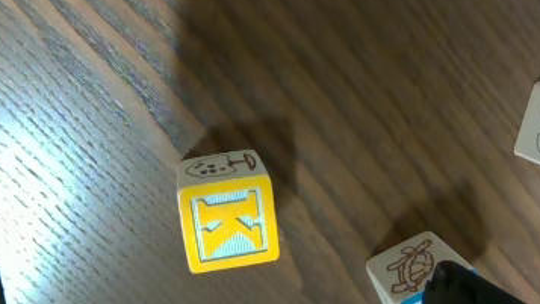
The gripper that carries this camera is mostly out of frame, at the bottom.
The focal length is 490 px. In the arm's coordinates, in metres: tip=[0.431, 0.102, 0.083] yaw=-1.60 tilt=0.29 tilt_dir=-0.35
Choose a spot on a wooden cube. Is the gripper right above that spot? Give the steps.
Wooden cube: at (226, 197)
Where the gripper would land: (189, 191)
Gap right in the image ≈ 0.011 m
Gap up in the image ≈ -0.003 m
Image right, in the arm's axes = (cos(yaw), sin(yaw)) = (cos(-1.60), sin(-1.60)) = (-0.029, -1.000)
Image up, in the arm's axes = (-sin(yaw), cos(yaw)) = (1.000, -0.029)
Move = gap right × image right + gap up × image up = 0.011 × (-0.029, -1.000) + (-0.003) × (1.000, -0.029) = (-0.003, -0.011) m
Target = tip + move = (0.431, 0.102) + (-0.003, -0.011) = (0.428, 0.091) m
Length of the move = √((-0.003)² + (-0.011)²) = 0.011 m
Lined up (within 0.02 m)? 0.011 < 0.02, so yes
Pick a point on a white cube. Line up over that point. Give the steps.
White cube: at (400, 268)
Where the gripper would land: (189, 191)
Gap right in the image ≈ 0.080 m
Gap up in the image ≈ -0.038 m
Image right, in the arm's axes = (cos(yaw), sin(yaw)) = (cos(-1.60), sin(-1.60)) = (-0.029, -1.000)
Image up, in the arm's axes = (-sin(yaw), cos(yaw)) = (1.000, -0.029)
Move = gap right × image right + gap up × image up = 0.080 × (-0.029, -1.000) + (-0.038) × (1.000, -0.029) = (-0.040, -0.079) m
Target = tip + move = (0.431, 0.102) + (-0.040, -0.079) = (0.391, 0.023) m
Length of the move = √((-0.040)² + (-0.079)²) = 0.089 m
Lined up already (within 0.02 m)? 0.089 ≥ 0.02, so no
